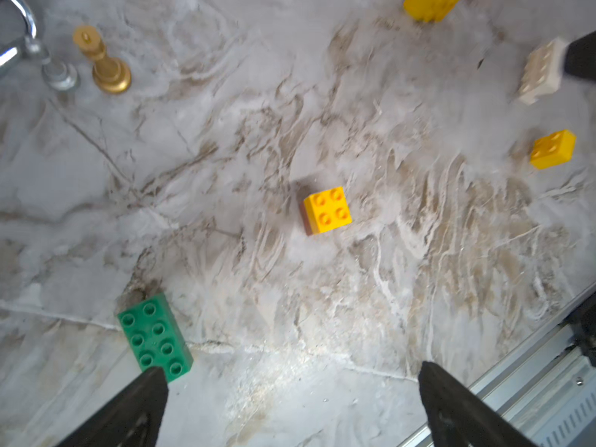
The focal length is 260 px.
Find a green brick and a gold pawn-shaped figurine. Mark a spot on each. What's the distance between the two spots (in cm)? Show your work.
Green brick: at (155, 338), depth ≈ 20.1 cm
Gold pawn-shaped figurine: at (104, 61), depth ≈ 20.1 cm
Gap in the image plane ≈ 20.7 cm
Depth gap = 20.1 - 20.1 = 0.0 cm
Straight-line distance = √(gap in the image plane² + depth gap²) = √(20.7² + 0.0²) = 20.7 cm
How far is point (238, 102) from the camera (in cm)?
25.1
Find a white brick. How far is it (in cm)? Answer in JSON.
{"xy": [540, 72], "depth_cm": 31.9}
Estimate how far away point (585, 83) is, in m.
0.369
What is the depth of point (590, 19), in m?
0.381
